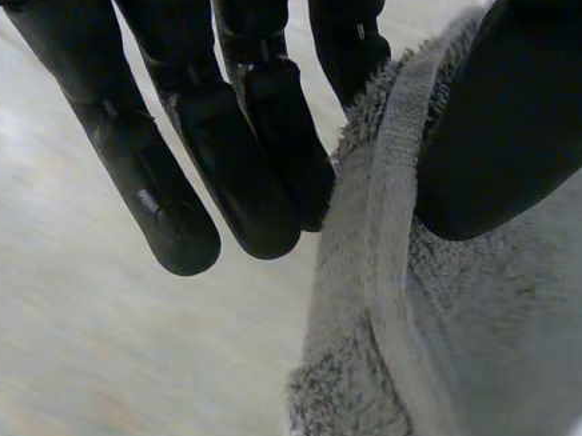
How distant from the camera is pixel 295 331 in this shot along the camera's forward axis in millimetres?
550

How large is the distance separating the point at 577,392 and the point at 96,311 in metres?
0.515

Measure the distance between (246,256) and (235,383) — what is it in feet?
0.445

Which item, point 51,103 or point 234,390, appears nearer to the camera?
point 234,390

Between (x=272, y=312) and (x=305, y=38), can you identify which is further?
(x=305, y=38)

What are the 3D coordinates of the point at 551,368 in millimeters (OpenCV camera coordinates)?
(282, 163, 538)

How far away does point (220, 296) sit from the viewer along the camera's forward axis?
55.8 cm

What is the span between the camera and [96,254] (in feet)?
1.862

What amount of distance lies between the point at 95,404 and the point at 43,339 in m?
0.086

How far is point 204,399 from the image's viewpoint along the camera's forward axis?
51.8cm

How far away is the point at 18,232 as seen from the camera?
22.48 inches

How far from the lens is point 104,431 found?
50.2 centimetres

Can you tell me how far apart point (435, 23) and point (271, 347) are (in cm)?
48.5

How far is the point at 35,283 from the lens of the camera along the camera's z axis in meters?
0.552

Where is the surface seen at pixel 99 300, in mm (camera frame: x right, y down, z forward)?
(-198, 86, 549)

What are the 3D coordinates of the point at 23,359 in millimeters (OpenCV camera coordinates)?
(-264, 141, 523)

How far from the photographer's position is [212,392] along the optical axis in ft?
1.709

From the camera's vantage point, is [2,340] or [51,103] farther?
[51,103]

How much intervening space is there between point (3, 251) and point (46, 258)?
4.4 cm

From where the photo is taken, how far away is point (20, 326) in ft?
1.754

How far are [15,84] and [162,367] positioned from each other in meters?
0.375
